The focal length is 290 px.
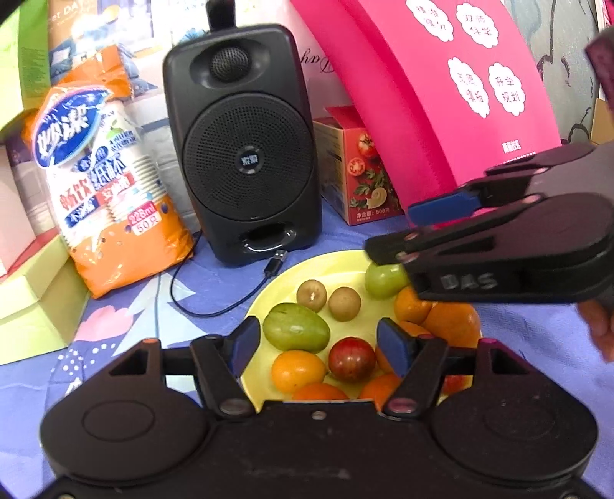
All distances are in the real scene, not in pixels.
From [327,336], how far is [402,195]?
0.481ft

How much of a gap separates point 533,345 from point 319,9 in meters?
0.38

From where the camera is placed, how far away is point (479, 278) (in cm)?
8.6

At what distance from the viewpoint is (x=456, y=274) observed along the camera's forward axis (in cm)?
9.3

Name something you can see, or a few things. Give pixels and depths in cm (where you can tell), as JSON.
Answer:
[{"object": "red tomato box", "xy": [357, 169], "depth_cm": 28.8}, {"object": "yellow plate", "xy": [337, 265], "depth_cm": 25.8}, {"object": "loose USB cable", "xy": [277, 263]}, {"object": "black speaker", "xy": [245, 145], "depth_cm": 22.5}, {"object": "orange paper-cup pack", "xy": [103, 184], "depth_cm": 22.5}, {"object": "pink bag", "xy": [453, 84], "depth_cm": 21.5}]

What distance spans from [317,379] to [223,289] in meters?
0.14

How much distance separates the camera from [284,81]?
8.26 inches

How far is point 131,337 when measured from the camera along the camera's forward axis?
0.723 feet

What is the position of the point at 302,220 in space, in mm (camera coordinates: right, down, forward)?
(-14, -31, 282)

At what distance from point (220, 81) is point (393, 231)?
23.4 cm

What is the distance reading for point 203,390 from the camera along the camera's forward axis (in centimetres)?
6.7

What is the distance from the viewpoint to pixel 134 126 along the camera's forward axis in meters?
0.24

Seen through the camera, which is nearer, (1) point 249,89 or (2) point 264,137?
(1) point 249,89

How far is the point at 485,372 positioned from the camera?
0.219 feet

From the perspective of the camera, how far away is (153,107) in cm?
27.0

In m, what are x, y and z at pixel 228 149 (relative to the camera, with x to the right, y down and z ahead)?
(-0.075, -0.087, 0.222)

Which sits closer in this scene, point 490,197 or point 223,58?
point 490,197
